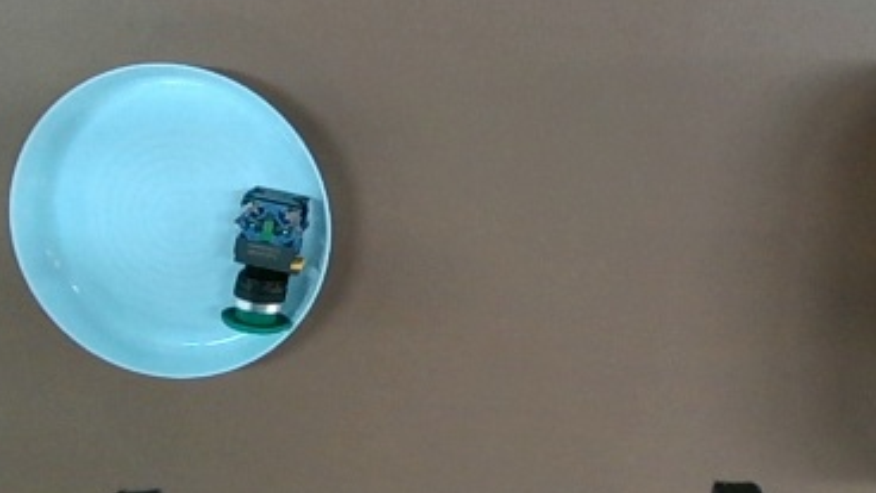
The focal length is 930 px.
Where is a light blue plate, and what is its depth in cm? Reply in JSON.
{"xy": [139, 167], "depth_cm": 53.7}
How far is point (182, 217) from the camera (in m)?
0.541
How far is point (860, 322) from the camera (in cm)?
54.6
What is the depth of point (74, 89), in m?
0.531
